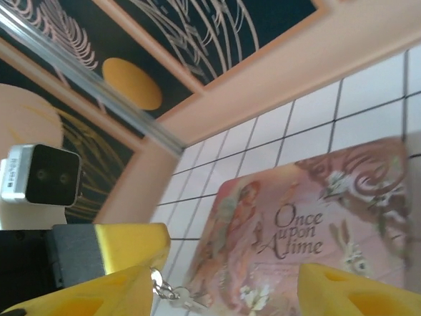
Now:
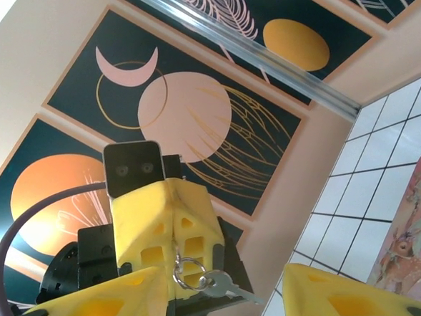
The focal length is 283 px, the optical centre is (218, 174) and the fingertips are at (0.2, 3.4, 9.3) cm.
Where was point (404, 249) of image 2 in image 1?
[207, 253]
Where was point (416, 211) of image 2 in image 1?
[215, 226]
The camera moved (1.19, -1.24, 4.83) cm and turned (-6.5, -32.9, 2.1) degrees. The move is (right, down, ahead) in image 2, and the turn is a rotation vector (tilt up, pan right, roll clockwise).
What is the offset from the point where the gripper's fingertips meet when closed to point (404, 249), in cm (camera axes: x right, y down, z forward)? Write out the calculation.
In image 1: (207, 253)
Lens distortion: small
Corrected for the turn = (207, 253) rotated by (6.5, 32.9, -2.1) degrees = (387, 225)
Parallax in y = 225 - 249 = -24 px
Pixels from centre = 225 - 174 = 51 px
Depth = (focal length · move down - pixels from centre · move ahead) / parallax = (283 · (-1.24) - 51 · 4.83) / (-24) = (-350.92 - 246.33) / (-24) = -597.25 / (-24) = 24.9 cm
Right of the camera = (x - centre x) · depth / focal length = (404 - 218) · 24.9 / 283 = 16.4 cm
Down from the camera = (y - centre y) · depth / focal length = (249 - 174) · 24.9 / 283 = 6.6 cm
Offset = (right, down, depth) - fingertips = (16.4, 6.6, 24.9) - (0.2, 3.4, 9.3) = (16.2, 3.2, 15.6) cm
Would closing now pinch that exact spot? no
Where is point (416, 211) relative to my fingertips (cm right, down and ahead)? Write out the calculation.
In image 1: (215, 226)
Lens distortion: small, but there's too little parallax to triangulate reliably
Depth ≈ 26.4 cm
Right of the camera ≈ 18.7 cm
Down from the camera ≈ 3.5 cm
Offset = (right, down, depth) - fingertips = (18.7, 3.5, 26.4) - (0.2, 3.4, 9.3) = (18.5, 0.1, 17.1) cm
Would closing now pinch that exact spot? no
